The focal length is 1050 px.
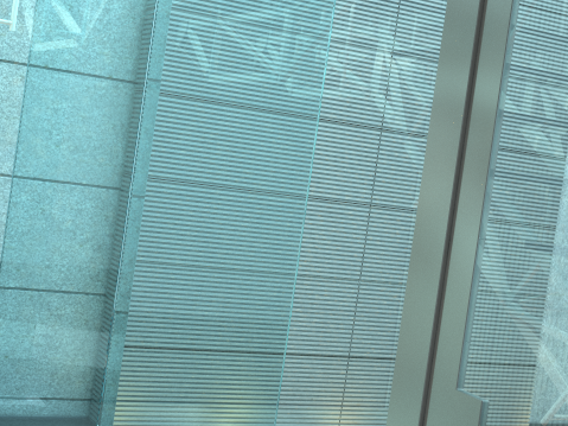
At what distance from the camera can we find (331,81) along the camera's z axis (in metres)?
1.35

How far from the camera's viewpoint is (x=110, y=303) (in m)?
2.01

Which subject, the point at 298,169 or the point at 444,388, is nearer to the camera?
the point at 444,388

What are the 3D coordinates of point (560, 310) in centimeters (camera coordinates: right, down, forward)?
(25, 9, 95)

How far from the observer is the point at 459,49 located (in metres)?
1.10

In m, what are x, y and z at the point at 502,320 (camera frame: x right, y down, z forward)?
(0.21, 0.10, 1.01)

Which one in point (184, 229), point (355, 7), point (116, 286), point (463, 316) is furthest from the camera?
point (116, 286)

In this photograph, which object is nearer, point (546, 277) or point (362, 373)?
point (546, 277)

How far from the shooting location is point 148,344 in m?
1.81

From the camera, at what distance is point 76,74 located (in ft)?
7.80

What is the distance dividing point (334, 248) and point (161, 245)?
1.89 ft

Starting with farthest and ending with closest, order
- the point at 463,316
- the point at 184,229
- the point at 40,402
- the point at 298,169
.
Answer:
the point at 40,402
the point at 184,229
the point at 298,169
the point at 463,316

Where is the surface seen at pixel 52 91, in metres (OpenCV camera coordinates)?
(-0.56, -0.30, 2.54)

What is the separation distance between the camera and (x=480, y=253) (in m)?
1.05

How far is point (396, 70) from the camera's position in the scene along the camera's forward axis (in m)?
1.22

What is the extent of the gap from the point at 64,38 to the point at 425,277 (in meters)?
1.61

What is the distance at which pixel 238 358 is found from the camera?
1505 millimetres

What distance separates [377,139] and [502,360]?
0.34 m

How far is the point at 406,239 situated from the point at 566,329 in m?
0.27

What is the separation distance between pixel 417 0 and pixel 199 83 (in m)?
0.61

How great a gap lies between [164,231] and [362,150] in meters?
0.62

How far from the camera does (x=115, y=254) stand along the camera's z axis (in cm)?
201

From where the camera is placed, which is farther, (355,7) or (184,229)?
(184,229)
